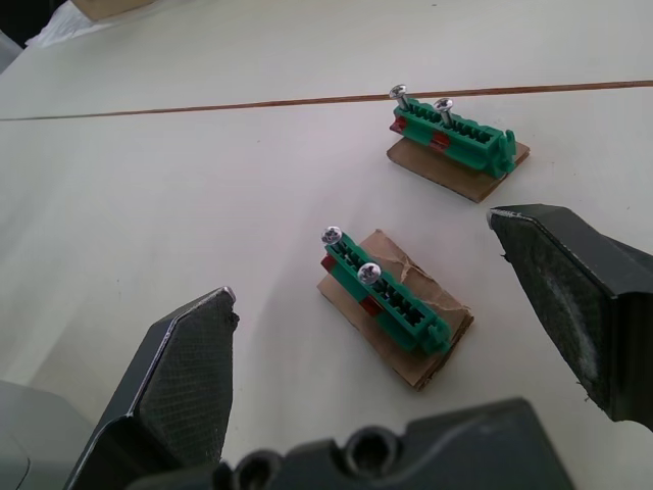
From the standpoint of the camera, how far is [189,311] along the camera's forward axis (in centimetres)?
8.5

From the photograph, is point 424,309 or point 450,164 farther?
point 450,164

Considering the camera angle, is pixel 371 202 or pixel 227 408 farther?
pixel 371 202

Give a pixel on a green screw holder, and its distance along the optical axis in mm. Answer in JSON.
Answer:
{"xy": [387, 296], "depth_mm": 116}

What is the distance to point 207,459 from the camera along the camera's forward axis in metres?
0.07

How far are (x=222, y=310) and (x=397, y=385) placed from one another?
0.189 ft

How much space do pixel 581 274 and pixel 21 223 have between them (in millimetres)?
350

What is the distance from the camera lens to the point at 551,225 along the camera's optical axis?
0.08 metres

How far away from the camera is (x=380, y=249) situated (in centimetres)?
14.2

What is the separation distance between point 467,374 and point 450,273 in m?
0.03

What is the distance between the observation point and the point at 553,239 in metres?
0.07

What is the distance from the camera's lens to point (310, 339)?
14.0cm

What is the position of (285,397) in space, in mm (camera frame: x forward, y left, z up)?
(132, 14, -51)

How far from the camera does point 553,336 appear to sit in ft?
0.27

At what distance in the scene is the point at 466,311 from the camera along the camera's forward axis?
0.12 metres

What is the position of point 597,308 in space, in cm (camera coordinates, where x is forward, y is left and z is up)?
(6.2, -4.3, -1.0)

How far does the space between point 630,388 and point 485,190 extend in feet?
0.29

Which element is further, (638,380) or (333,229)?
(333,229)
